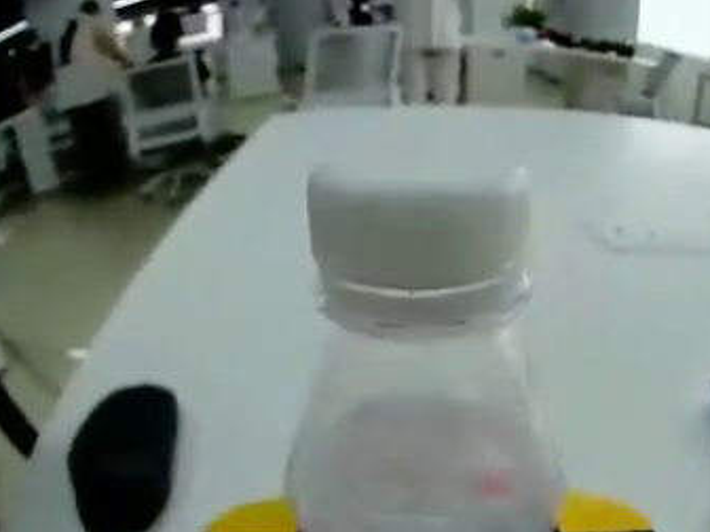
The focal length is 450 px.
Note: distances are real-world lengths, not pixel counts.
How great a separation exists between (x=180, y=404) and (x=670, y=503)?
0.29 meters

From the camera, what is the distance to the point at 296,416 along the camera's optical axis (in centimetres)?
24.5

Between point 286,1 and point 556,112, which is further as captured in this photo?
point 286,1

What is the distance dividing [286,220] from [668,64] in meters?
2.84

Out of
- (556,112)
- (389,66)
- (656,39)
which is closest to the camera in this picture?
(556,112)

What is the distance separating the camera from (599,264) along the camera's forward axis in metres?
0.35

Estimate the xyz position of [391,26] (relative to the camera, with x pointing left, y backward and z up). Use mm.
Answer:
(-121, -1725, 1029)

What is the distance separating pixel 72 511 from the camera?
19.1cm

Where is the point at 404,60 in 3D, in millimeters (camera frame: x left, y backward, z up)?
(-258, -2482, 1238)

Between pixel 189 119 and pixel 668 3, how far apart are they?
413.3cm

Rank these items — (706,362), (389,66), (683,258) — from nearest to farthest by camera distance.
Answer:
1. (706,362)
2. (683,258)
3. (389,66)

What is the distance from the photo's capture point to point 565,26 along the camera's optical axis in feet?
16.23

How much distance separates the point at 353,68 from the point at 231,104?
256.3cm

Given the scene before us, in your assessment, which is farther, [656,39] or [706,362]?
[656,39]

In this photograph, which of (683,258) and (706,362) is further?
(683,258)

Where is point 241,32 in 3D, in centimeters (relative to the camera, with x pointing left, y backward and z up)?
(106.8, -352.4, 206.2)

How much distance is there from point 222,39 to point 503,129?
313.9 cm

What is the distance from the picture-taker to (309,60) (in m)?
1.77

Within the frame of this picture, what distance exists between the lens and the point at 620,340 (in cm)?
26.6

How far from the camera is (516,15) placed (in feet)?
10.41

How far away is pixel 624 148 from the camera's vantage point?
635 millimetres

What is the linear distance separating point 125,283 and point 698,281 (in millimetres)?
2166

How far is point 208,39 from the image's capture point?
9.772 feet
